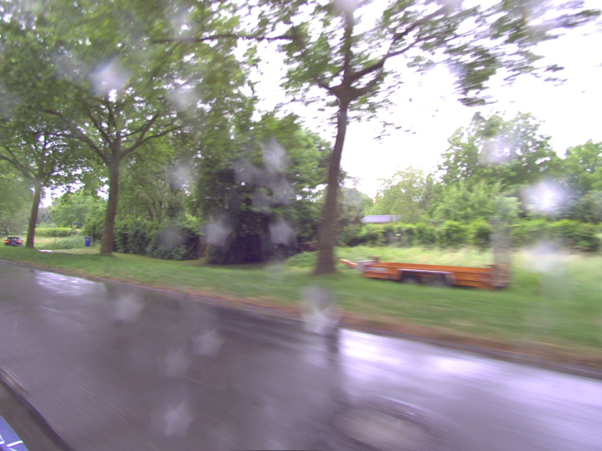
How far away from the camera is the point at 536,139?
46855mm

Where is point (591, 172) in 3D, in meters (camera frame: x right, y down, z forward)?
(40.11, -7.14, 54.18)

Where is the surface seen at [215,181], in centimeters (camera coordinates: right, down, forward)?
(-586, -294, 2545)

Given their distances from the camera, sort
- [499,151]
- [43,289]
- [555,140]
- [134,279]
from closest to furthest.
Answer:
[43,289], [134,279], [555,140], [499,151]

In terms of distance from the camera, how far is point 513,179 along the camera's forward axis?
1891 inches

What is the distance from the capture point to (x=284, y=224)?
24.5 metres

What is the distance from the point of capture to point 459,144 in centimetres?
4924

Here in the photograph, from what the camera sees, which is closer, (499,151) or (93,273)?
(93,273)

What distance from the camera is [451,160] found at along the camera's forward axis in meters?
50.5

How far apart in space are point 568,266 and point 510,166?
37034mm

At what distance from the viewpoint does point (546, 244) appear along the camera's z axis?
879 inches

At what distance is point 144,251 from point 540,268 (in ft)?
107

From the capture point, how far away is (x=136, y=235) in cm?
3619

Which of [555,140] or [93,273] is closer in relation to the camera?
[93,273]

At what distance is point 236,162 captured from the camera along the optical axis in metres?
23.6

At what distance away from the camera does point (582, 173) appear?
53.0m

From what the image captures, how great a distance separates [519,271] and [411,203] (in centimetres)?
2442

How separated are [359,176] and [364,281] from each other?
1922 cm

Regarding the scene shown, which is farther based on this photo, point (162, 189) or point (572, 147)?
point (572, 147)

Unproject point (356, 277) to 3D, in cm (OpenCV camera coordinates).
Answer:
(134, 124, 927)

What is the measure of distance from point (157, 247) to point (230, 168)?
43.9 feet

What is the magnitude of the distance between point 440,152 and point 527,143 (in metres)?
10.2

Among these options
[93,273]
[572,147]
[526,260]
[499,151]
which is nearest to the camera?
[93,273]
